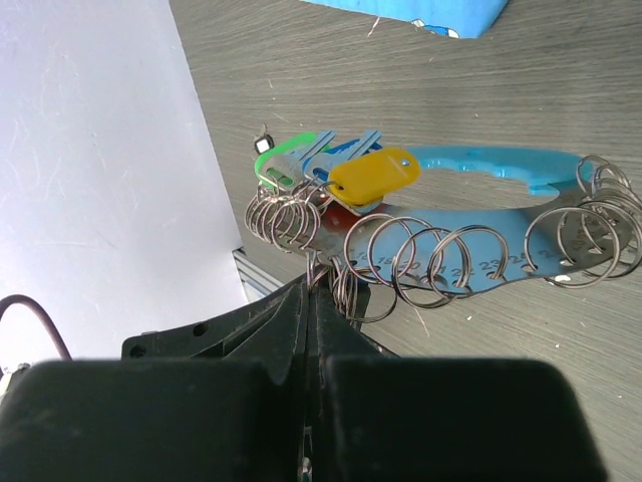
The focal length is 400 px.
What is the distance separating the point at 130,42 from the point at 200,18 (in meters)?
0.166

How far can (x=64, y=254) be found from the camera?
2.172 ft

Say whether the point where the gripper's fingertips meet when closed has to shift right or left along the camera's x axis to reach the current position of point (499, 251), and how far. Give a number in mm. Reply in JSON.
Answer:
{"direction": "right", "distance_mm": 70}

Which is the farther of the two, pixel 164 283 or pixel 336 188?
pixel 164 283

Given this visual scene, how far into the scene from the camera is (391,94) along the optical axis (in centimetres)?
33.3

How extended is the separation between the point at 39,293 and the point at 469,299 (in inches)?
26.58

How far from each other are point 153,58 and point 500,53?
1.958ft

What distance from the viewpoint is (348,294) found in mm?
151

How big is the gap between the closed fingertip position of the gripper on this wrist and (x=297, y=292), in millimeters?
19

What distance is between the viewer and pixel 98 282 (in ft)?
2.325

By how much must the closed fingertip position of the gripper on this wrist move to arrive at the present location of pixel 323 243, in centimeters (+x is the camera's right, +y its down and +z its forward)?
(0.5, -1.9, 0.7)

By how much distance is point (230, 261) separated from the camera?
0.861 meters

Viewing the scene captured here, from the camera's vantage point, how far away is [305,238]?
0.160 metres

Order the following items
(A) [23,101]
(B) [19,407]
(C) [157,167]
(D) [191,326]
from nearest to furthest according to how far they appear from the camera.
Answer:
(B) [19,407] → (D) [191,326] → (A) [23,101] → (C) [157,167]

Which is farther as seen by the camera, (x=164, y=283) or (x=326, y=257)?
(x=164, y=283)

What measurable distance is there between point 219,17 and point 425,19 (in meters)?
0.337

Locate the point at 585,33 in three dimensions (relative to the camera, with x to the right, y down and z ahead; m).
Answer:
(0.145, -0.114, 0.210)

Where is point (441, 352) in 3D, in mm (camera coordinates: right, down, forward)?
(138, 117, 429)

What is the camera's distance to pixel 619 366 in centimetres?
27.3

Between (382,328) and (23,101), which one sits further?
(23,101)

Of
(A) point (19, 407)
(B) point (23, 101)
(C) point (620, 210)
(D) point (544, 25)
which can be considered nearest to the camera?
(A) point (19, 407)

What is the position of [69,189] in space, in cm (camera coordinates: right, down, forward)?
(-40.3, -9.2, 64.0)

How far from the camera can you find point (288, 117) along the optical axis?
1.549 feet

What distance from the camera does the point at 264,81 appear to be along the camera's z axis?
0.479 metres

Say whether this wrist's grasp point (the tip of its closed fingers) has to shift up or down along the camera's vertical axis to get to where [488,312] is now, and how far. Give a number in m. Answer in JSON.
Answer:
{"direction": "down", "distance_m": 0.042}

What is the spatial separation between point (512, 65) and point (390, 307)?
293 mm

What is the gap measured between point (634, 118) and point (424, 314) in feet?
0.866
